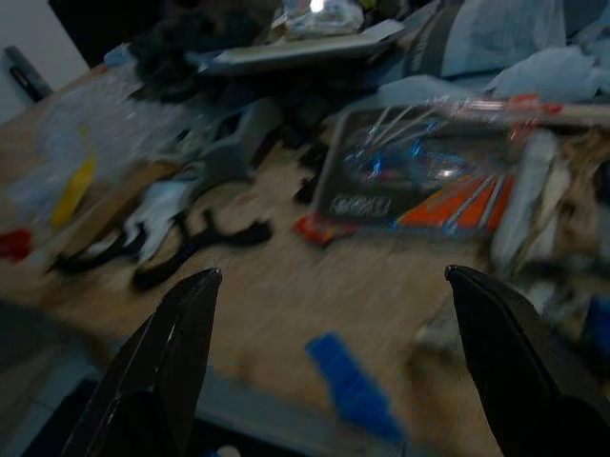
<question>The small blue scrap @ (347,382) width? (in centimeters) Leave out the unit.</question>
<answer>1.9</answer>
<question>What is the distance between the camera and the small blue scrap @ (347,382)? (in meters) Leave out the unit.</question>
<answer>0.160</answer>
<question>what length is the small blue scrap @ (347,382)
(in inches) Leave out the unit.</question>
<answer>1.9</answer>
